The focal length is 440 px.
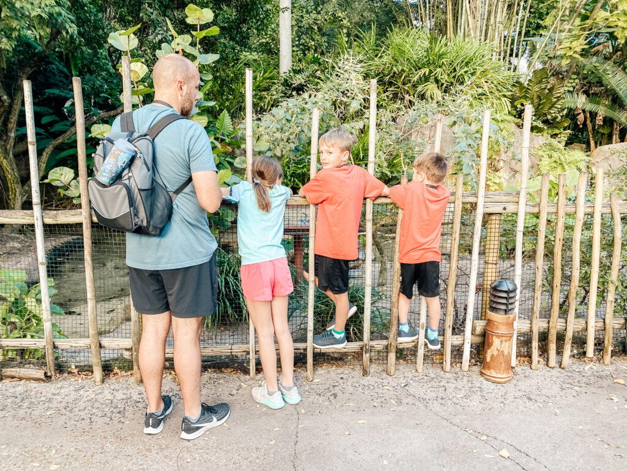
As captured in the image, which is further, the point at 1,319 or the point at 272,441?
the point at 1,319

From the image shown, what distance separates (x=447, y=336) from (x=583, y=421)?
1003 millimetres

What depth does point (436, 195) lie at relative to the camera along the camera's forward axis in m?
3.19

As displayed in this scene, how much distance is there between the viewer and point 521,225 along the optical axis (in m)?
3.35

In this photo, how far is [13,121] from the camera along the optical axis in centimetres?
752

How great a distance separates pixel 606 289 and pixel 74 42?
7.40m

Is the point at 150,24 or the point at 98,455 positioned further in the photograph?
the point at 150,24

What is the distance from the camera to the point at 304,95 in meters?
4.62

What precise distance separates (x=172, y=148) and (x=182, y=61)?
0.48 metres

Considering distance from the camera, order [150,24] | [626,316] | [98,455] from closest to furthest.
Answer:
[98,455]
[626,316]
[150,24]

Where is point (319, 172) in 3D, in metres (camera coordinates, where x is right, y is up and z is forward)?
(0.04, 0.43, 3.02)

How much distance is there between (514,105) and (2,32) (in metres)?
8.89

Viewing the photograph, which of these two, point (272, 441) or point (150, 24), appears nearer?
point (272, 441)

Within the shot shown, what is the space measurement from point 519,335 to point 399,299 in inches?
49.5

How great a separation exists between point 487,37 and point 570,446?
991cm

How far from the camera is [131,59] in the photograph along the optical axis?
323cm

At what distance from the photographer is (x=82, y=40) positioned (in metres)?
6.56

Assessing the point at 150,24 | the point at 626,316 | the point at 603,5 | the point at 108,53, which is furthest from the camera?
the point at 603,5

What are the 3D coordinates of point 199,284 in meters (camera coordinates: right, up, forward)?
(-0.64, -0.27, 2.50)

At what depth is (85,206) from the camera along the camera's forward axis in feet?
10.2

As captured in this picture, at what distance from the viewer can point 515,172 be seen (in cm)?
759

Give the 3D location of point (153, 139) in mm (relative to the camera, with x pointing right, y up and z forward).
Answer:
(-834, 499, 2312)

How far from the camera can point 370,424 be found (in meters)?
2.84
